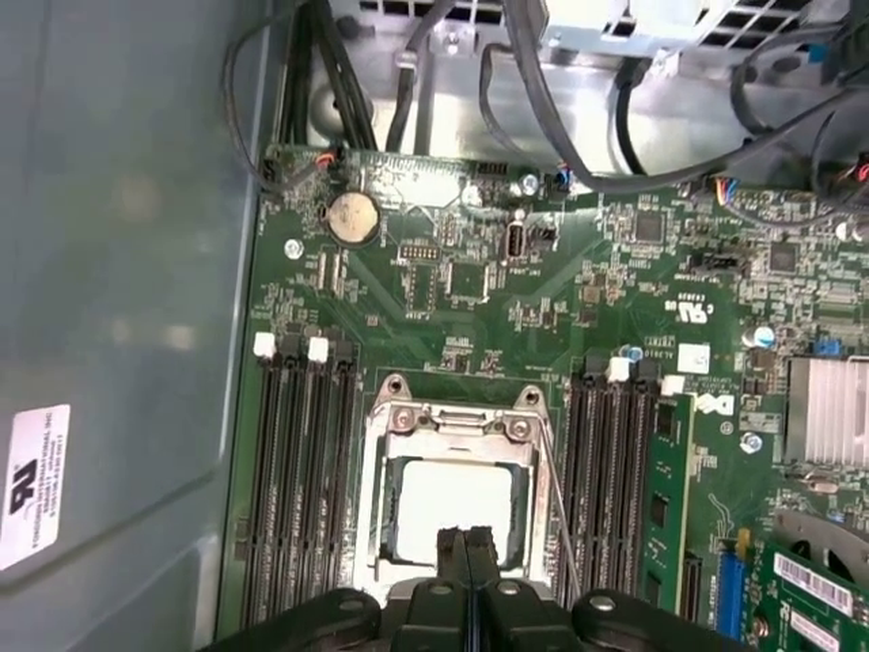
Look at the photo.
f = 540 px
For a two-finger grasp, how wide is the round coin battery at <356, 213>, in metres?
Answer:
My estimate is 0.020 metres.
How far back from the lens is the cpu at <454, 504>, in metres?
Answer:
Estimated at 0.209 metres.
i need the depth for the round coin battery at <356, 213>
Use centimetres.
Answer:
Depth: 21.7 centimetres.
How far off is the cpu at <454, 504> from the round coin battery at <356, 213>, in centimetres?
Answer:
I'd say 12.1 centimetres.
